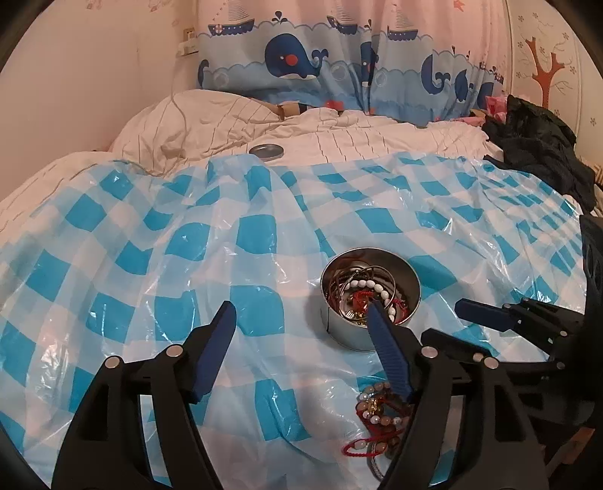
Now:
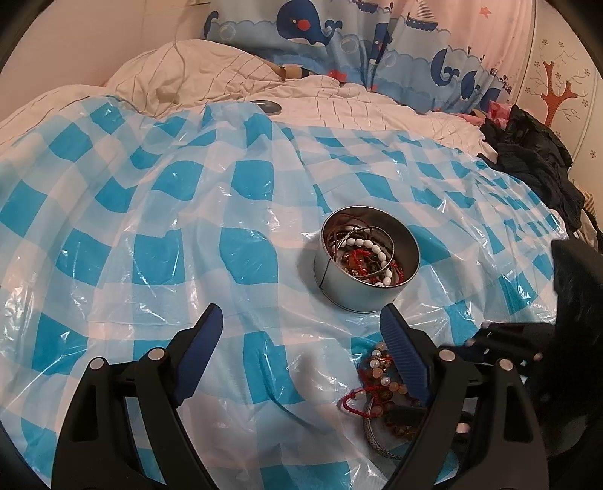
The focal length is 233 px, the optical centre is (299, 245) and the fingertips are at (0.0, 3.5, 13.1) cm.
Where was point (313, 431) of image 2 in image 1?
[318, 463]
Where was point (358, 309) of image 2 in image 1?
[366, 348]
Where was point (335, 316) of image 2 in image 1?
[343, 357]
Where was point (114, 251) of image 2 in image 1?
[137, 311]
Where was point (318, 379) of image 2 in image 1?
[325, 417]
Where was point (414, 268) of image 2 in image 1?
[416, 302]
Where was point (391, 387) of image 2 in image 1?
[395, 421]
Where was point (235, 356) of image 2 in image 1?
[248, 401]
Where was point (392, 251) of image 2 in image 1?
[393, 288]
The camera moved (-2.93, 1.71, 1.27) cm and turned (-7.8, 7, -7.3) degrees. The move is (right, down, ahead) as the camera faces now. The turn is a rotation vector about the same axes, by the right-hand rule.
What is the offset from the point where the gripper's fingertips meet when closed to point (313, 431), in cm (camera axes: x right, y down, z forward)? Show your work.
In image 1: (318, 463)
Lens distortion: too large to triangulate
Depth: about 11.6 cm
Right of the camera: about 0.9 cm
Down from the camera: about 12.2 cm
From the fingertips = (right, down, depth) - fingertips = (0.9, 12.2, 11.6) - (0.0, 3.5, 13.1) = (0.9, 8.7, -1.5) cm
Between the fingers? no
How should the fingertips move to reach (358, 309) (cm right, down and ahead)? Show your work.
In image 1: (366, 348)
Lens distortion: significant, but it mostly cancels in the depth
Corrected for the turn = (366, 348) rotated by (7.8, -7, 7.3) degrees = (323, 315)
Disparity in x = 323 - 358 = -35 px
Pixels from centre = 323 - 299 = 24 px
Depth = (focal length * move right - pixels from centre * move ahead) / disparity = (233 * (-2.93) - 24 * 1.27) / (-35) = (-682.69 - 30.48) / (-35) = -713.17 / (-35) = 20.4 cm
Right of the camera: about 5.5 cm
Down from the camera: about 5.9 cm
From the fingertips = (right, down, depth) - fingertips = (5.5, 5.9, 20.4) - (0.0, 3.5, 13.1) = (5.5, 2.4, 7.3) cm
Between the fingers? no
